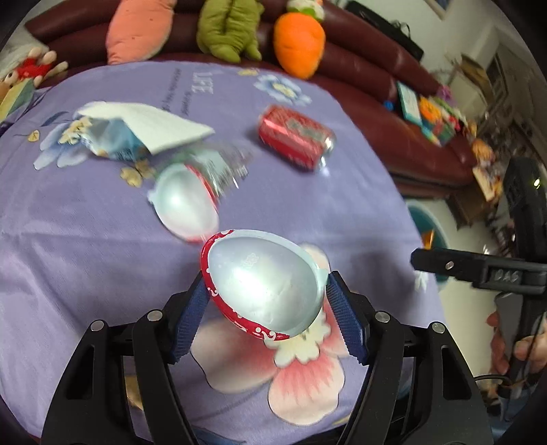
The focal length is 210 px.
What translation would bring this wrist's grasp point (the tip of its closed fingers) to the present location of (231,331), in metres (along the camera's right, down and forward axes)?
(-0.028, 0.049, 0.015)

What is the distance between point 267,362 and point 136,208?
179mm

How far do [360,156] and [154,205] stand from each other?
1.094ft

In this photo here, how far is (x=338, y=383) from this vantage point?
0.142 metres

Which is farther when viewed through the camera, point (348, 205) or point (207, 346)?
point (348, 205)

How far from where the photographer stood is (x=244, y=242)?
0.393ft

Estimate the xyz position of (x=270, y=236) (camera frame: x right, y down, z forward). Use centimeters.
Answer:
(0.2, 0.8, 12.3)

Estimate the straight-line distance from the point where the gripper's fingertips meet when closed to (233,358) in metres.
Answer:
0.073

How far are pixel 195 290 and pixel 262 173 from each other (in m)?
0.177

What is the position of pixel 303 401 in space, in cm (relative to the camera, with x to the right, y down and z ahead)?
(3.0, 15.0, 12.7)

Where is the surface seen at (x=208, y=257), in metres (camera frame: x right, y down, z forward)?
(-0.032, 0.019, 0.110)

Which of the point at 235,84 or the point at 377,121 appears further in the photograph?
the point at 377,121

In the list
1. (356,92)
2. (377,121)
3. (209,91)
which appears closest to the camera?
(209,91)

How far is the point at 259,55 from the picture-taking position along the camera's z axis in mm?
632

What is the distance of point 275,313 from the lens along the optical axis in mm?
106

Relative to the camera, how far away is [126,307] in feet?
0.417

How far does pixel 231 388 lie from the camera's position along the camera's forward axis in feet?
0.396

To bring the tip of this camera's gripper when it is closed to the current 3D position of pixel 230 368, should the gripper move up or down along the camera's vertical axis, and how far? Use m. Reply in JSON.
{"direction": "down", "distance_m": 0.075}

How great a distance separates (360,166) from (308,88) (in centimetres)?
29.2

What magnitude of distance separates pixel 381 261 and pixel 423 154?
0.903m

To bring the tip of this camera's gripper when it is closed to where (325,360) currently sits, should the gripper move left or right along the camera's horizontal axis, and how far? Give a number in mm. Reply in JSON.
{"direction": "right", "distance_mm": 52}

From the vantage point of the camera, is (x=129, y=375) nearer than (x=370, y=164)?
Yes

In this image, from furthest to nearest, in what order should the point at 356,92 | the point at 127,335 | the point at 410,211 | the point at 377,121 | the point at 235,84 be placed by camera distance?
the point at 356,92, the point at 377,121, the point at 410,211, the point at 235,84, the point at 127,335

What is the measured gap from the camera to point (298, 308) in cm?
10.8

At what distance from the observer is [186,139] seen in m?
0.195

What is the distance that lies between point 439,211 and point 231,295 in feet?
6.532

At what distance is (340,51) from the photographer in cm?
79.0
